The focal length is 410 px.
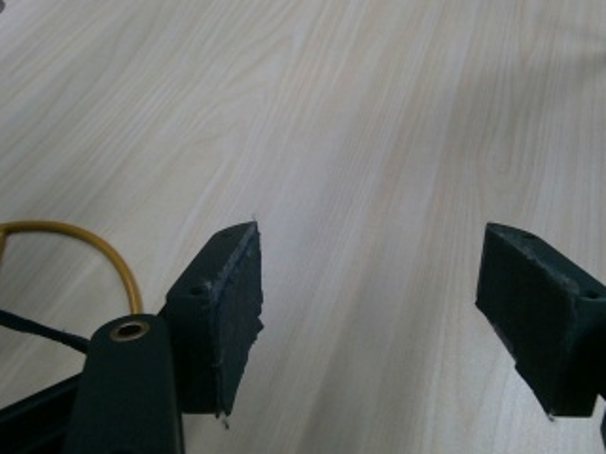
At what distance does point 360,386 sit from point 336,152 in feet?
0.441

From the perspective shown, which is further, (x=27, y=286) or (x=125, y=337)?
(x=27, y=286)

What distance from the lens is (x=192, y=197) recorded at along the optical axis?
238 mm

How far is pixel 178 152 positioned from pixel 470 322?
0.193 metres

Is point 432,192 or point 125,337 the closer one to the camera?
point 125,337

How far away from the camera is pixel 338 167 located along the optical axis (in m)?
0.240

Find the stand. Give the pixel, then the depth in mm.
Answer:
(36, 227), 236 mm

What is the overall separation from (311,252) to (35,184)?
174 mm

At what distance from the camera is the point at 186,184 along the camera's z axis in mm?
244

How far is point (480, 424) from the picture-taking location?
0.160m

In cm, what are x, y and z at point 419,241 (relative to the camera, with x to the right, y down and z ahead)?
(6.0, 0.7, 20.8)

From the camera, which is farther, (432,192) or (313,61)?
(313,61)

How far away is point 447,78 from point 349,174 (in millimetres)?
107

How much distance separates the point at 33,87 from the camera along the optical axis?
30.7 cm

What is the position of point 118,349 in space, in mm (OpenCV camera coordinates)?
(-29, 19, 66)

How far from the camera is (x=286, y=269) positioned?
0.208m

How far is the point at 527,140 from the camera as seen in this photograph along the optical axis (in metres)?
0.236

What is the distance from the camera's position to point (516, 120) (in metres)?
0.245
